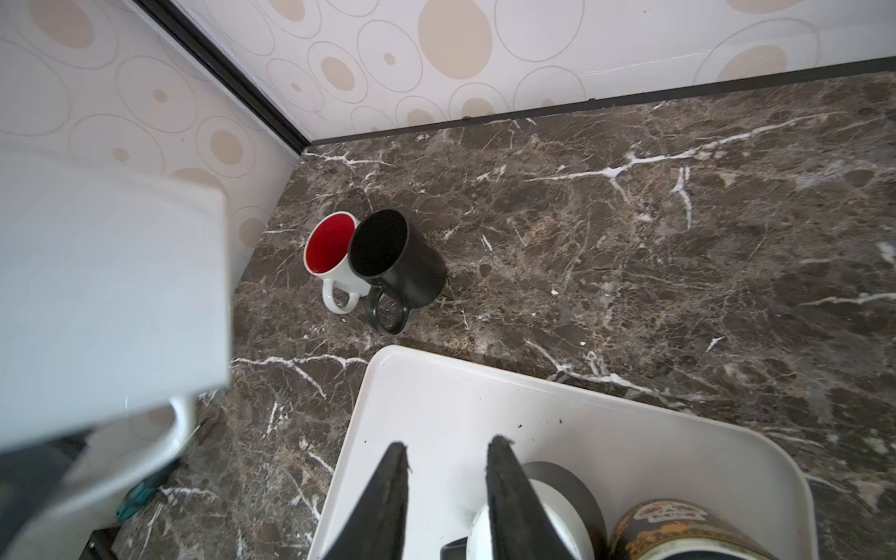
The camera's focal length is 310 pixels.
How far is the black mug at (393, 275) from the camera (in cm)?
35.6
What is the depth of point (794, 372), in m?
0.24
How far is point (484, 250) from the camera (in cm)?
39.4
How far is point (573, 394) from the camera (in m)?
0.29
